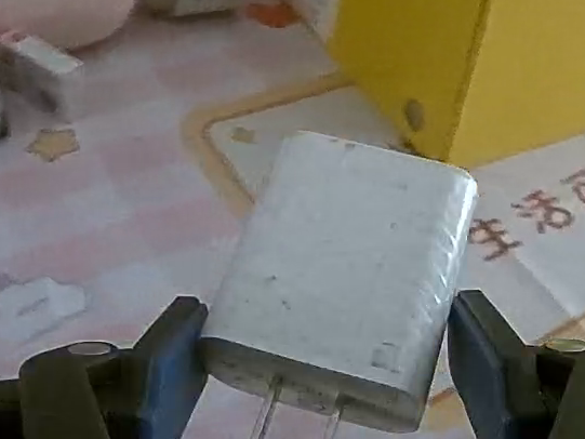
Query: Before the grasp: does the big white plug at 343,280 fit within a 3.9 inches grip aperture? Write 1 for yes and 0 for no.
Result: 1
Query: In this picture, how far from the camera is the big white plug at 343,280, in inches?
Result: approximately 5.5 inches
